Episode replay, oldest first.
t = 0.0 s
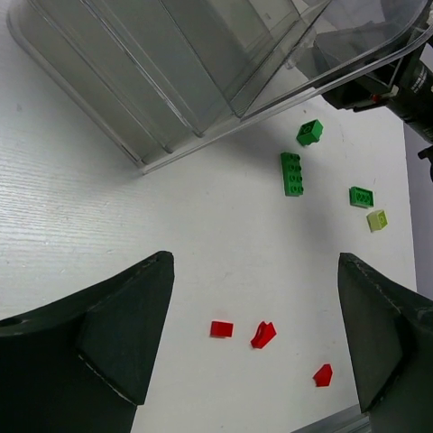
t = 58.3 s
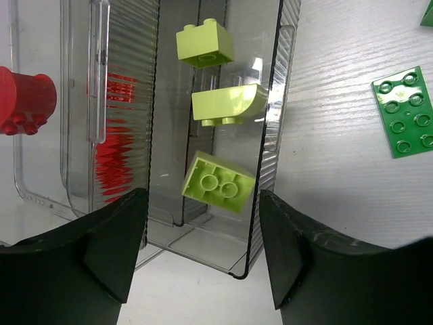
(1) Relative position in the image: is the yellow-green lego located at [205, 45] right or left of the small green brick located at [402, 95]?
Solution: left
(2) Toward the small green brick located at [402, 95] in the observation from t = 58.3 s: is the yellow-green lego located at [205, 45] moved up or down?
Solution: down
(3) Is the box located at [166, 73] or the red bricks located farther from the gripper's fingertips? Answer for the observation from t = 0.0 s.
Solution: the red bricks
